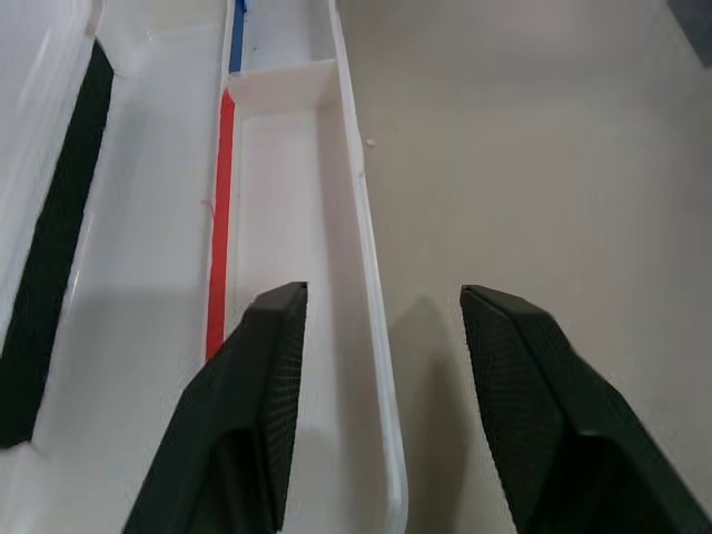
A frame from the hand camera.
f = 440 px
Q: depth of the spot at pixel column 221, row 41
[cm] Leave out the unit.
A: 16.7
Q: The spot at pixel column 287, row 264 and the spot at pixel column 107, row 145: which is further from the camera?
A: spot at pixel column 107, row 145
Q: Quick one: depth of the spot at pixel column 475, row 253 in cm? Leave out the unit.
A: 12.1
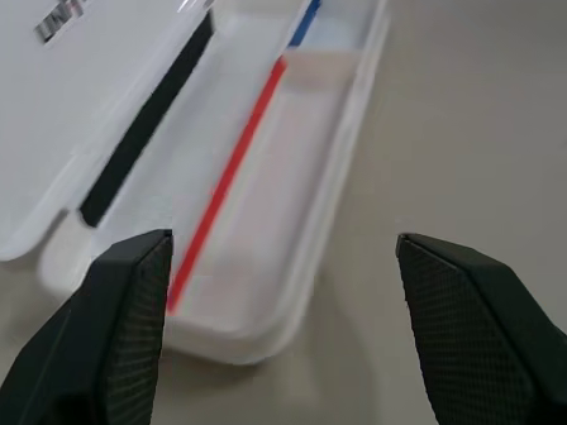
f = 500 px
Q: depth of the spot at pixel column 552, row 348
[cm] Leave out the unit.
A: 6.6
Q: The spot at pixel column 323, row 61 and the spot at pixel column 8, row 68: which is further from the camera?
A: spot at pixel column 323, row 61
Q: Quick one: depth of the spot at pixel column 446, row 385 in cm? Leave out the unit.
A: 8.1
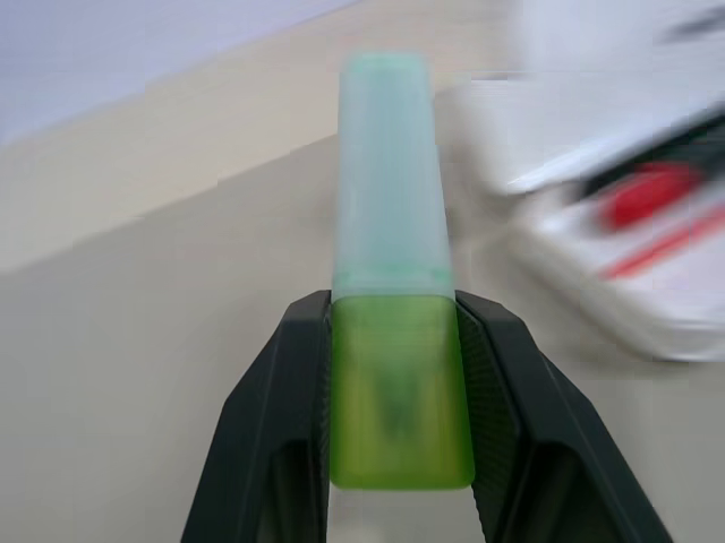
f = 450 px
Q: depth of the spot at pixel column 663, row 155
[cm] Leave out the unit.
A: 17.6
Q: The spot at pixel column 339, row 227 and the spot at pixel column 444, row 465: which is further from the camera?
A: spot at pixel column 339, row 227
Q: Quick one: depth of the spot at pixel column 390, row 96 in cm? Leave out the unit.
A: 12.9
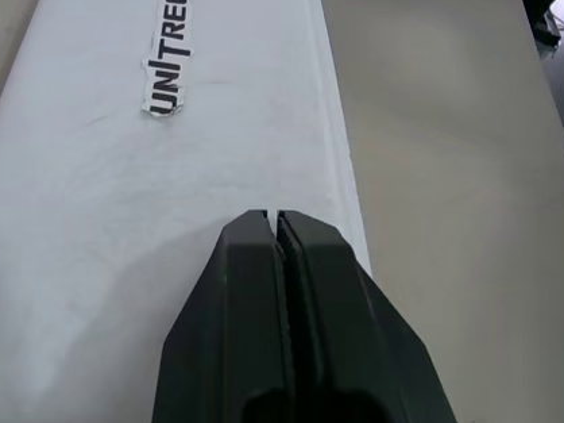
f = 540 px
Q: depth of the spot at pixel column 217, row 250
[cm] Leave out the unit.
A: 8.1
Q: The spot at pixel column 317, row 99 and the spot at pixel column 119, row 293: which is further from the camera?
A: spot at pixel column 317, row 99
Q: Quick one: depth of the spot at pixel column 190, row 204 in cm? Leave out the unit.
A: 10.4
